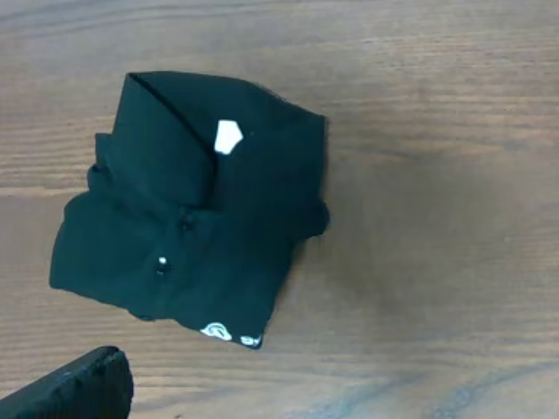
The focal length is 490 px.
Is the separation between the spot at pixel column 194, row 335 and the camera under 80cm? Answer yes or no. Yes
distance from the spot at pixel column 97, row 9 to the spot at pixel column 484, row 183? Around 45.6cm
Estimate the true distance between the spot at pixel column 146, row 330 and the spot at pixel column 227, row 83. Around 21.7cm
What's the length of the vector from the spot at pixel column 74, row 62 to the spot at pixel column 194, row 335? Around 32.3cm
What's the camera depth reading for the spot at pixel column 74, row 62? Around 55.1cm
the spot at pixel column 455, row 335 or the spot at pixel column 227, row 83 nearer to camera The spot at pixel column 455, row 335
How far away from the viewer does the spot at pixel column 146, row 330 sit? Around 42.5cm
Which object has the greater depth, the spot at pixel column 97, row 9 or the spot at pixel column 484, row 183? The spot at pixel column 97, row 9
